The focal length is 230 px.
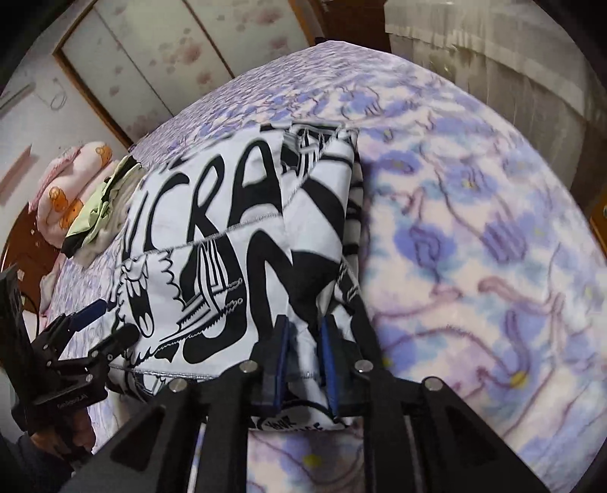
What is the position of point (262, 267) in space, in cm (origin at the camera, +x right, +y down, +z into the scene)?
(-2.6, 0.4, 14.6)

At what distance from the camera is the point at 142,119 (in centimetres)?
155.8

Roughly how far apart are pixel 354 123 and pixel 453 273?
0.231 m

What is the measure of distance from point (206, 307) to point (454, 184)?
22.6 centimetres

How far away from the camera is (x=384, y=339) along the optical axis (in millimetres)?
138

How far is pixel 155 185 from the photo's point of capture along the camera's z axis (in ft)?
0.710

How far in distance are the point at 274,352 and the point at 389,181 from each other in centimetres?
17.6

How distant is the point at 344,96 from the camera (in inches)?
12.34

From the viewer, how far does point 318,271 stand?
130 millimetres

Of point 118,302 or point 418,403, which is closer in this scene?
point 418,403

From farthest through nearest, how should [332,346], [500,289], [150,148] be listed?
1. [150,148]
2. [500,289]
3. [332,346]

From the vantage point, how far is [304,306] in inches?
4.94

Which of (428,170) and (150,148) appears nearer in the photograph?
(428,170)

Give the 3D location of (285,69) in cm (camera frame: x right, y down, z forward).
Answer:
(-7.1, -71.0, 64.1)

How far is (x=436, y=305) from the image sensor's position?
0.435ft

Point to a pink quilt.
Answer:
(72, 182)

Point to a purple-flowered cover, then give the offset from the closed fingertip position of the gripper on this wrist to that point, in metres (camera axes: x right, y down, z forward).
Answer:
(474, 228), offset (0.129, -0.062, 0.013)

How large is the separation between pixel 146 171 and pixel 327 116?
0.590m

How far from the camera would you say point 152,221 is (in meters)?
0.197
